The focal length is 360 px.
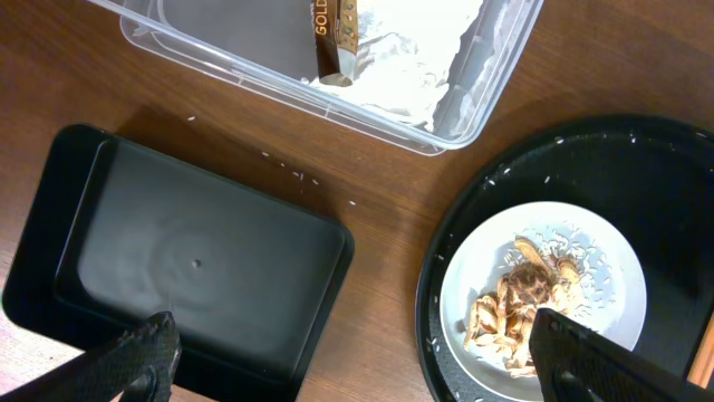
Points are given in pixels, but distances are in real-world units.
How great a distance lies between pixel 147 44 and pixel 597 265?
1.547 feet

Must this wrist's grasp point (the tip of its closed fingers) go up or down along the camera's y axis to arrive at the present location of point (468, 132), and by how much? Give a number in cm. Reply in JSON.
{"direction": "up", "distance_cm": 7.9}

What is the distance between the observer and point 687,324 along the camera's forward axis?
0.347m

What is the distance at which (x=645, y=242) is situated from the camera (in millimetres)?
344

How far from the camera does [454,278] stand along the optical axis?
1.111 feet

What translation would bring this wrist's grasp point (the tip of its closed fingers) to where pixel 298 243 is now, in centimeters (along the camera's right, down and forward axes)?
(-5.6, 0.7, 25.1)

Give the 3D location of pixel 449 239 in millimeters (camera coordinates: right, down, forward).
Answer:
(85, 35, 340)

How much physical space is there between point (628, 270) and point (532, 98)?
0.181m

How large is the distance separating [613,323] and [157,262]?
439 millimetres

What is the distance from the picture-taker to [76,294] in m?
0.351

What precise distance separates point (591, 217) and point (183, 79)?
1.307ft

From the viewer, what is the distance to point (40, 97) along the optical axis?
0.344 m

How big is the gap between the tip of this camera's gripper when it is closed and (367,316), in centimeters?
26.9

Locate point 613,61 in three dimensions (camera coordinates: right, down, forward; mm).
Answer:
(240, -131, 338)

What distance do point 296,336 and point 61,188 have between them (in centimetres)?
25.5

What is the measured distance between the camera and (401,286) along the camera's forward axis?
35.1 cm

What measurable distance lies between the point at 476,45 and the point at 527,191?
0.144m

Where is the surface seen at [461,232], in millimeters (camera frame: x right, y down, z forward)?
(97, 29, 341)

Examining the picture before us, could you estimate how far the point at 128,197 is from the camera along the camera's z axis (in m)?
0.345

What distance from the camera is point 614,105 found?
0.340 meters

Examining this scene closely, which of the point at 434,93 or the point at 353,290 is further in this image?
the point at 353,290

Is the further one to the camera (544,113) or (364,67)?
(544,113)

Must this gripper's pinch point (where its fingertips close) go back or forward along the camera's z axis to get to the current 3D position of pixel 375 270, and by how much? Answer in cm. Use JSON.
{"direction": "forward", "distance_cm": 25.5}

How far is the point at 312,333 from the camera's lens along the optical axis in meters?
0.348
